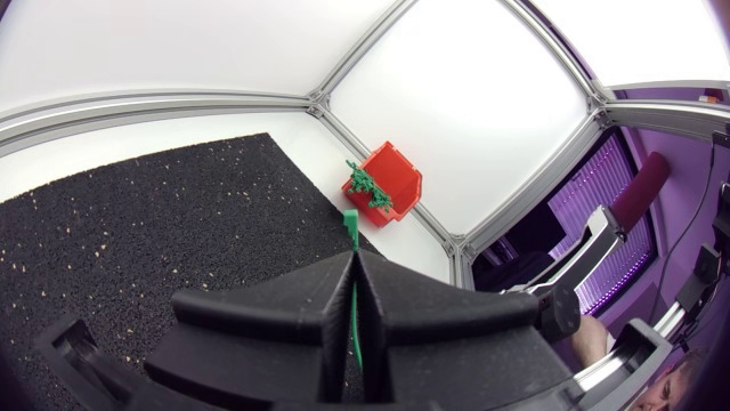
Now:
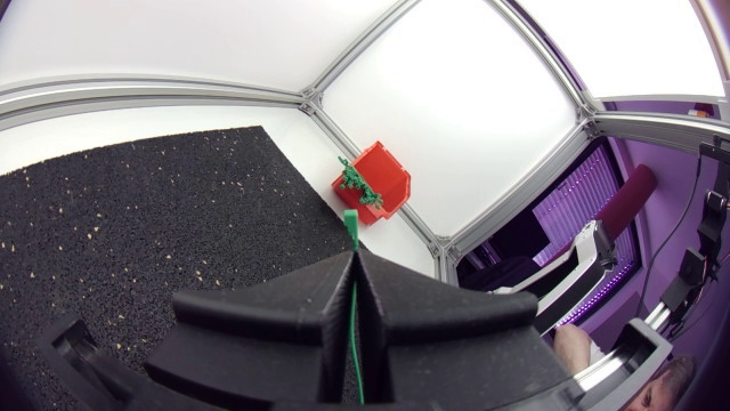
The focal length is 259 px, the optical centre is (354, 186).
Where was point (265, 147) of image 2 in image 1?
[271, 155]
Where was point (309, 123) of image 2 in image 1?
[318, 127]
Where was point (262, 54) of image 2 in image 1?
[265, 60]
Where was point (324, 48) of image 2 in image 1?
[328, 50]
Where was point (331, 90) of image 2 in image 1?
[338, 92]
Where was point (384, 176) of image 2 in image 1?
[395, 177]
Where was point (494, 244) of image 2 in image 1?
[511, 239]
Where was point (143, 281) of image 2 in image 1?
[150, 296]
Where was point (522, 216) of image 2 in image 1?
[538, 209]
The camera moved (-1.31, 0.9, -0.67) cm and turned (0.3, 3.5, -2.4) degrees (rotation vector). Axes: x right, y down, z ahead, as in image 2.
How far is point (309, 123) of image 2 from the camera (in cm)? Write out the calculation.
In image 1: (318, 127)
Lens distortion: small
Corrected for the turn = (318, 127) rotated by (-0.3, -3.5, 2.4) degrees = (304, 126)
Disparity in x = 304 - 309 = -5 px, too small to triangulate
Estimated depth ≈ 79.9 cm
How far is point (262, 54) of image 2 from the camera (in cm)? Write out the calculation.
In image 1: (265, 60)
Lens distortion: too large to triangulate
Estimated depth ≈ 50.7 cm
